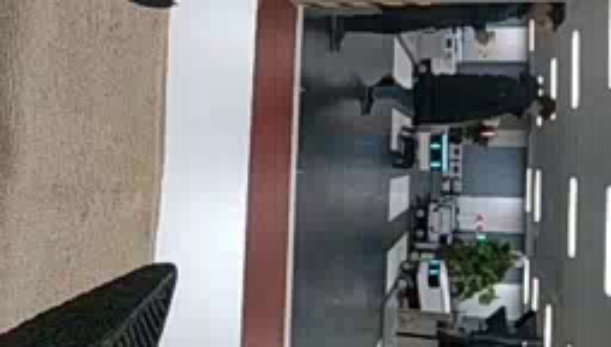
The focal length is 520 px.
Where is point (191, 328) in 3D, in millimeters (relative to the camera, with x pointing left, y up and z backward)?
(110, -153, -551)

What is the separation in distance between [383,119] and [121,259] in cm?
587.1

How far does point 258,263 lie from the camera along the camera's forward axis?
2.96 m

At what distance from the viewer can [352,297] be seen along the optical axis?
4.97 meters

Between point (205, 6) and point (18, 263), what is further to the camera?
point (205, 6)

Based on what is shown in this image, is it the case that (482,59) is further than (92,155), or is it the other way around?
(482,59)

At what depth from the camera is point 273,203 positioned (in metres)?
3.09

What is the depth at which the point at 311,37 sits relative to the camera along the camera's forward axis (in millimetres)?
3496

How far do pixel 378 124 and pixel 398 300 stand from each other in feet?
8.77

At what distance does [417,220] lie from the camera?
29.308 feet

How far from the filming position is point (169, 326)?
51.1 centimetres

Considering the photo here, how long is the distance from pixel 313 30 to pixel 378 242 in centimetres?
329.7

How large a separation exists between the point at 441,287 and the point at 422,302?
1.204 feet

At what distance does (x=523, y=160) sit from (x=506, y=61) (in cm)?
186.2

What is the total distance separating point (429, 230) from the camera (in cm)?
887.4

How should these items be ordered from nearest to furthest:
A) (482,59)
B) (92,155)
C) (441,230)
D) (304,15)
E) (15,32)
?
(15,32) → (92,155) → (304,15) → (482,59) → (441,230)

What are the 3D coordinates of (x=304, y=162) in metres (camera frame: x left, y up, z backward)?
(-0.004, 0.075, -3.523)

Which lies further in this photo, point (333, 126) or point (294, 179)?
point (333, 126)

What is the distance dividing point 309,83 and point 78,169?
10.550ft

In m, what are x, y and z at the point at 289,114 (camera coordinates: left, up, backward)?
(0.086, 0.365, -3.244)

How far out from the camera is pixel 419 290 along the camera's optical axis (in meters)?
7.08

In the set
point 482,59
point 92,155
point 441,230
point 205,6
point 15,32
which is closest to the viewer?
point 15,32

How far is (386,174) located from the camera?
6401mm
